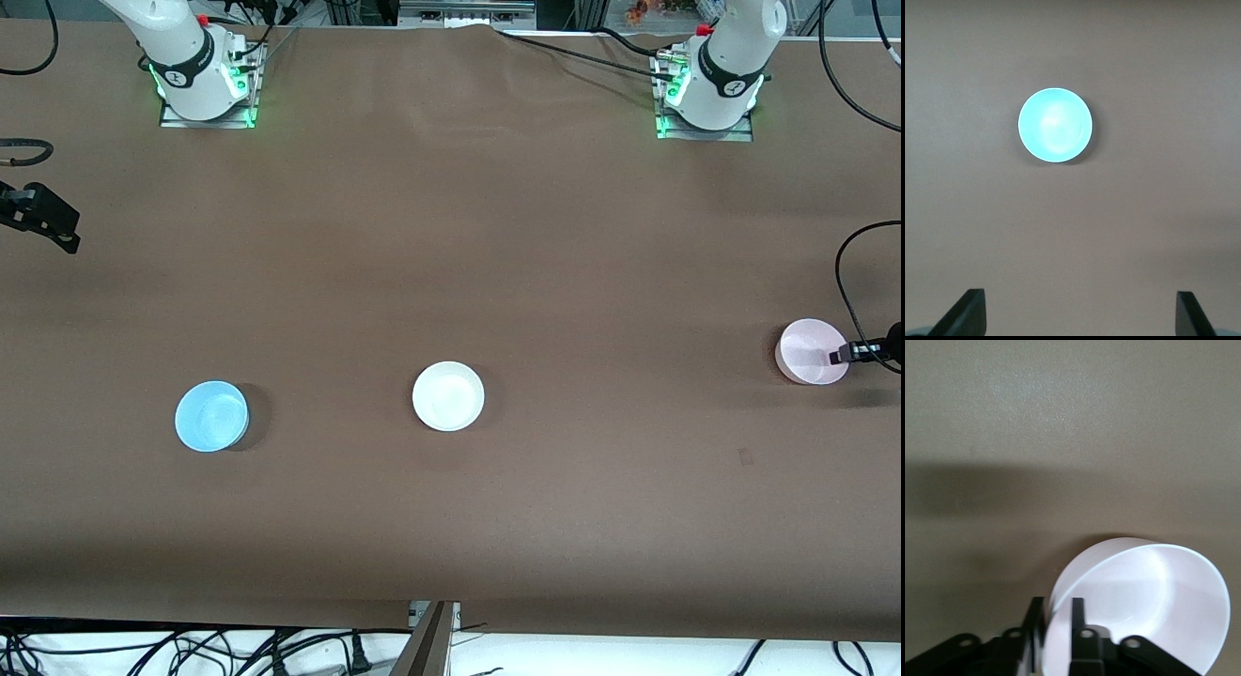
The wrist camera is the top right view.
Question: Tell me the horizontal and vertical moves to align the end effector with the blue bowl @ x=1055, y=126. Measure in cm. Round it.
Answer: left by 7 / up by 11

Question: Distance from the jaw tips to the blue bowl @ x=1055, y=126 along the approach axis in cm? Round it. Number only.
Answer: 42

